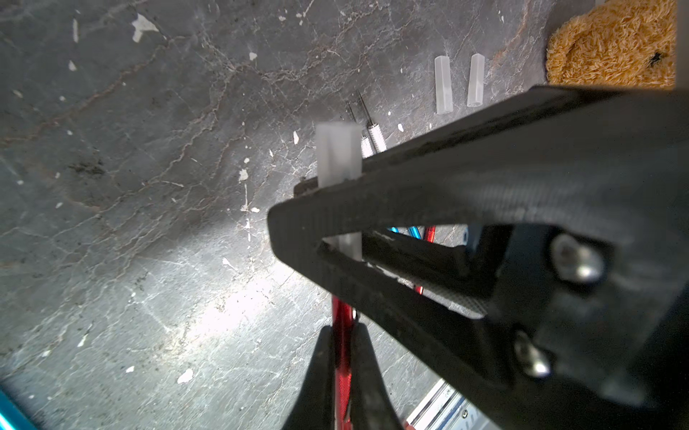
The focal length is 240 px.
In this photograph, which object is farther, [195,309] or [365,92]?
[365,92]

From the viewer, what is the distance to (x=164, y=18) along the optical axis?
0.355ft

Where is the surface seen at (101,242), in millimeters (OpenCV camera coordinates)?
(-111, 16, 110)

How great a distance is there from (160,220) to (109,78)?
6.1 cm

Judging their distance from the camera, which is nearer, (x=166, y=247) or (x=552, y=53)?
(x=166, y=247)

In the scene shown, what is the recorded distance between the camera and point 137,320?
12.1cm

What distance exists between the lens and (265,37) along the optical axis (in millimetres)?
129

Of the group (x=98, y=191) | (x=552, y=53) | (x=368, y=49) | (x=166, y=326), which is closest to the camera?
(x=98, y=191)

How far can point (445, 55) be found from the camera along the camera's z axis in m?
0.20

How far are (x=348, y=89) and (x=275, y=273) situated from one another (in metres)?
0.12

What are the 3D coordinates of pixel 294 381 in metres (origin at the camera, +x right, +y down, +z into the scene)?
(-0.036, 0.119, 0.174)

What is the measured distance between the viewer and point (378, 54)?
0.17 m

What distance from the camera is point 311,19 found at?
0.458ft

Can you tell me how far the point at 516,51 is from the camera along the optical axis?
24.4 centimetres

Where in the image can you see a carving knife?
[340, 309]

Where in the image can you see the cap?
(338, 156)

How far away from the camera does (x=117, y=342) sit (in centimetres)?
11.8

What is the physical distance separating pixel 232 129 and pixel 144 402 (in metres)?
0.14

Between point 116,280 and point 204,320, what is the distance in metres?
0.05
